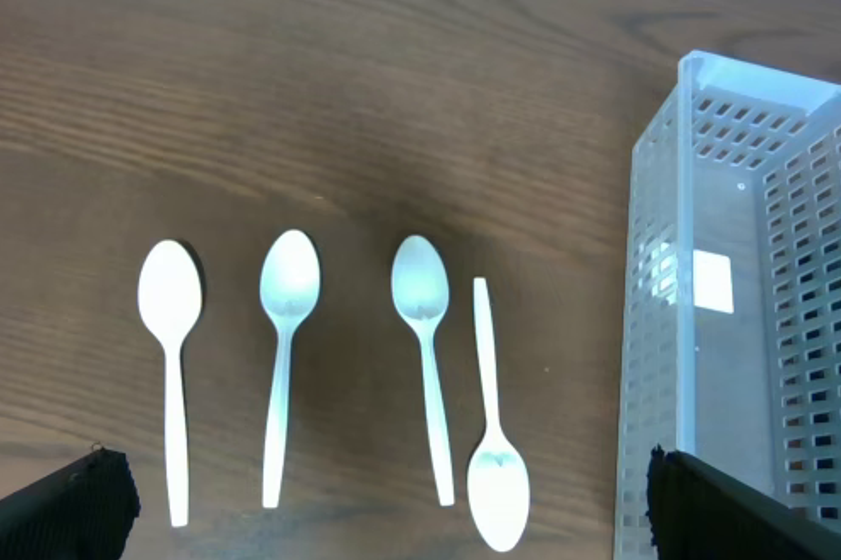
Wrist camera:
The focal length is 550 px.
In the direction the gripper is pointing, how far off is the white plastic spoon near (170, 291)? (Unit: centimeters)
23.4 cm
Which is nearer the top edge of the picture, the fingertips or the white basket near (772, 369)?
the white basket near (772, 369)
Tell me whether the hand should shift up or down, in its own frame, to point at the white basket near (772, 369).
down
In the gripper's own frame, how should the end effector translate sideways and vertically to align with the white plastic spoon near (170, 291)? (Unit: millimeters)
132 mm left / 81 mm down
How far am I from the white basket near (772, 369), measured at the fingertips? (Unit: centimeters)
38.3 cm
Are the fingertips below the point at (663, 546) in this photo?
no
